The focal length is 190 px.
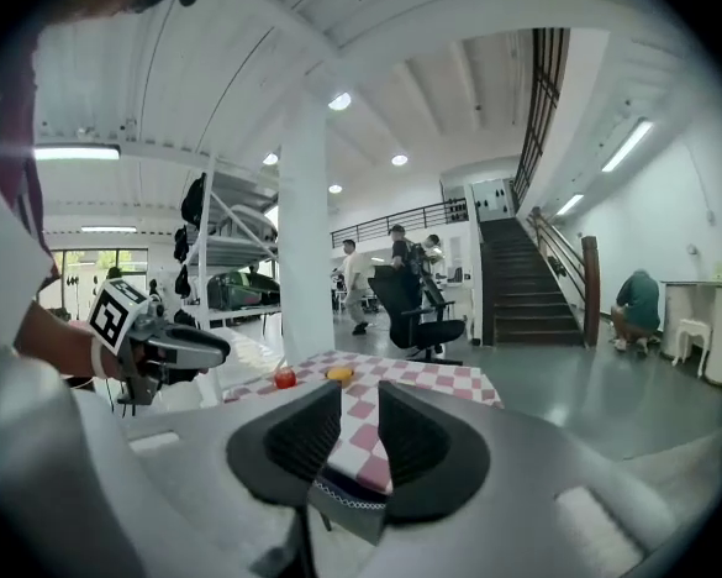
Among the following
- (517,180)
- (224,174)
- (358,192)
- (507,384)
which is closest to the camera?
(224,174)

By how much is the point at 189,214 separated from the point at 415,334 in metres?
1.738

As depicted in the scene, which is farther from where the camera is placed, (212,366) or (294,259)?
(294,259)

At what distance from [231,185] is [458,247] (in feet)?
18.052

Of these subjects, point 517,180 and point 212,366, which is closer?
point 212,366

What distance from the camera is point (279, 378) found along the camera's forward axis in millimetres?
606

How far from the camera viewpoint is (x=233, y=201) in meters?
1.205

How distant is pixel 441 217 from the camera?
18.181 ft

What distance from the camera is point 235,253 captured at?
119.8 centimetres

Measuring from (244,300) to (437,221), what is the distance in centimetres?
600.2

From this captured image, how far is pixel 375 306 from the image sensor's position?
5886 mm

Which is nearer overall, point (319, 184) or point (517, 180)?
point (319, 184)

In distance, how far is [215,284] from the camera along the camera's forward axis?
1.116 m

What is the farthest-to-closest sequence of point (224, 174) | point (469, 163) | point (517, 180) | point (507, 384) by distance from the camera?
point (469, 163) → point (517, 180) → point (507, 384) → point (224, 174)

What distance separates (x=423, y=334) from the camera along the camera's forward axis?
4.747 feet

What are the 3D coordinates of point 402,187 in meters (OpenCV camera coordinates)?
(1.468, -3.542, 5.960)

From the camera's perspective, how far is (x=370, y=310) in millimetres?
5900

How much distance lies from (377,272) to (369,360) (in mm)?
1100

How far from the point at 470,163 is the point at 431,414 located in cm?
715.3

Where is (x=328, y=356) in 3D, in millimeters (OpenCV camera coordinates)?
(-173, 366, 970)

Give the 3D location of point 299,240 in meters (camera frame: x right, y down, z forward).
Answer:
(-0.371, -0.295, 1.071)

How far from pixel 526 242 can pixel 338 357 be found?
4826 mm

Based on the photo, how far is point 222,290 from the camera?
3.285ft
